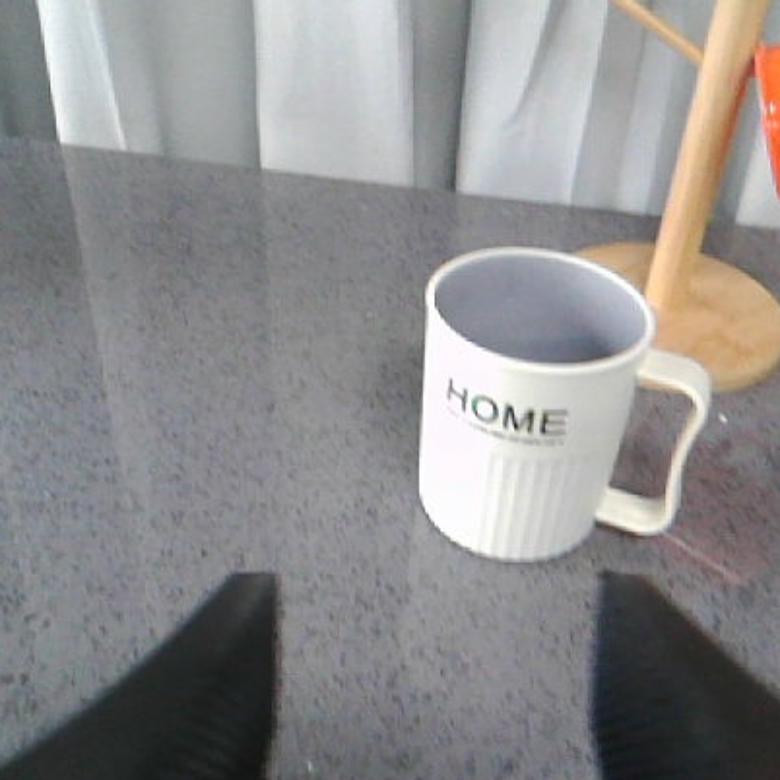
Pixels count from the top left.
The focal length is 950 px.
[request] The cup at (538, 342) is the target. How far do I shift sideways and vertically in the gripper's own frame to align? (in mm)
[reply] Right by 38 mm, down by 41 mm.
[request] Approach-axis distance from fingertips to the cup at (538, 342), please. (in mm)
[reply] 285 mm.
